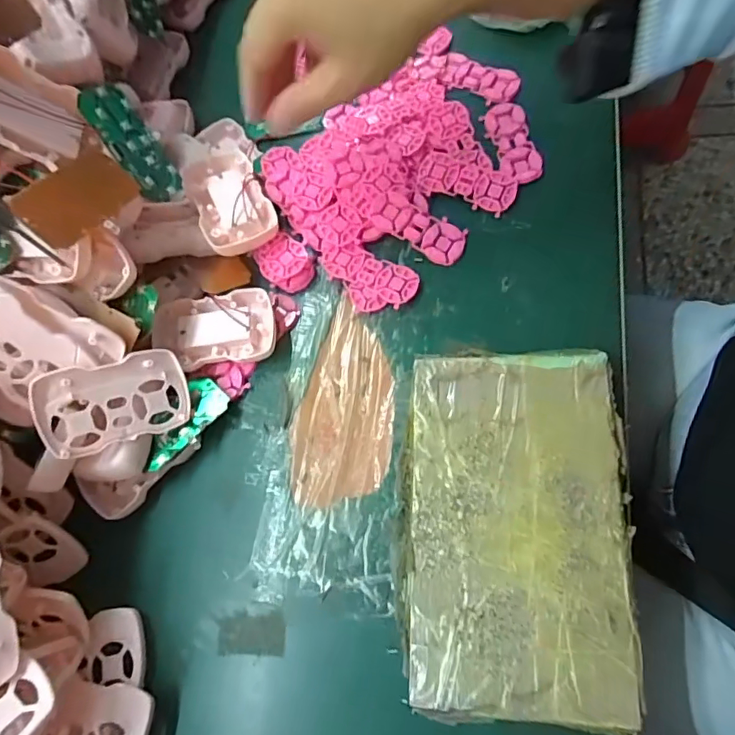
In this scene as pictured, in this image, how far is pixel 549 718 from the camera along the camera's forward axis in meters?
0.248

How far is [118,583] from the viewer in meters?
0.342

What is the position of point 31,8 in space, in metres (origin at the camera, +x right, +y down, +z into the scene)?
(-0.222, -0.237, 0.352)

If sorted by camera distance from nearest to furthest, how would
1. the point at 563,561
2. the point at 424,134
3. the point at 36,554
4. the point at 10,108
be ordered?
the point at 563,561, the point at 10,108, the point at 36,554, the point at 424,134

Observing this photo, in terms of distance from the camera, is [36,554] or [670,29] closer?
[670,29]

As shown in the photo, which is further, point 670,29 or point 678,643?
point 678,643

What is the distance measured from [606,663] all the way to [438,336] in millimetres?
217

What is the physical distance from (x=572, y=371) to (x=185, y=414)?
0.258m

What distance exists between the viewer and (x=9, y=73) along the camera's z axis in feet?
1.004

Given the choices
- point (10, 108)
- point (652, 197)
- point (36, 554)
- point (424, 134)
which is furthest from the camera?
point (652, 197)

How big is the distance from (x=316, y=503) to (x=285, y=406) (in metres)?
0.074

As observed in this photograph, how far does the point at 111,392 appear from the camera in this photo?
0.327 m

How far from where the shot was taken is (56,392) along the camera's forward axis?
31.1 centimetres

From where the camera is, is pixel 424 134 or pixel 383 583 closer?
pixel 383 583

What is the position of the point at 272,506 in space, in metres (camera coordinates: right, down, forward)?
(-0.065, 0.095, 0.342)

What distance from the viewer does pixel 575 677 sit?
0.823 feet

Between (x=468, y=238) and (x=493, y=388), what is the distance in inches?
4.98

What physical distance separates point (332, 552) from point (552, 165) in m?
0.325

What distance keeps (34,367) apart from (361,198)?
9.85 inches

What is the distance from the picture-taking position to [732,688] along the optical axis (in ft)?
1.091

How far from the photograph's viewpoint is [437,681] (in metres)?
0.266

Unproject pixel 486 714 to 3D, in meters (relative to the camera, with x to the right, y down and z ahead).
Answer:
(0.062, 0.183, 0.255)

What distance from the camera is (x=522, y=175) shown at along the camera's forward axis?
0.386 m
